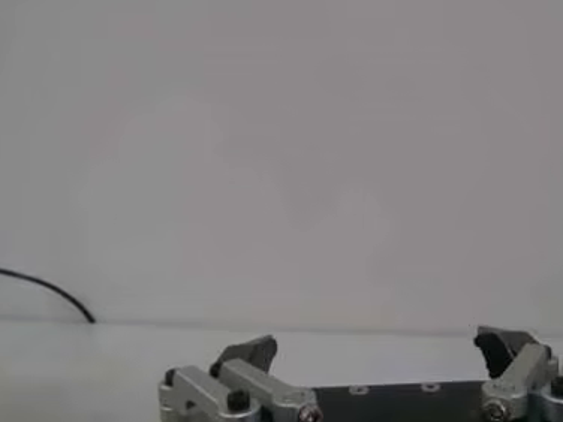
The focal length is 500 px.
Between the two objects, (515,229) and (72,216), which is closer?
(515,229)

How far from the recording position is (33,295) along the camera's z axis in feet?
2.410

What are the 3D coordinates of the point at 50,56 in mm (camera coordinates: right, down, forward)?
(-277, -187, 648)

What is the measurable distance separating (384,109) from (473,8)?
0.135 m

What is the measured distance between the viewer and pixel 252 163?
59.3 cm

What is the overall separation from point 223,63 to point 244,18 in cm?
5.4

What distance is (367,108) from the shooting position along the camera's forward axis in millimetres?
536

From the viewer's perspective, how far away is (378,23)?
1.688 feet

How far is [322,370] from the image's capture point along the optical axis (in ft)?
1.650

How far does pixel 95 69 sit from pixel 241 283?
12.29 inches

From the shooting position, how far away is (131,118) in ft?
2.068

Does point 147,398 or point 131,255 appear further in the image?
point 131,255

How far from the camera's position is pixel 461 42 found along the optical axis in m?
0.492

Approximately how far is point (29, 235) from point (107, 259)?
119 mm

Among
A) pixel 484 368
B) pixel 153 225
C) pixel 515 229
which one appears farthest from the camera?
pixel 153 225

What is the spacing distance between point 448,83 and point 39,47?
49.2 centimetres

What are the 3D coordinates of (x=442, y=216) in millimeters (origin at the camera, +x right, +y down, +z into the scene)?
(181, 6, 535)

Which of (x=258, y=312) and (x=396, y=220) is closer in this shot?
(x=396, y=220)

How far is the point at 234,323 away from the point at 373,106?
0.325 meters

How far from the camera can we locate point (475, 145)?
508 millimetres

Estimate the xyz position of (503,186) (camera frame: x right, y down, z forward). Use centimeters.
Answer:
(24.0, -2.7, 50.7)

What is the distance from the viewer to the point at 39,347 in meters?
0.631

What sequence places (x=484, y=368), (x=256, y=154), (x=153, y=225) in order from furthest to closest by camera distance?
(x=153, y=225) > (x=256, y=154) > (x=484, y=368)
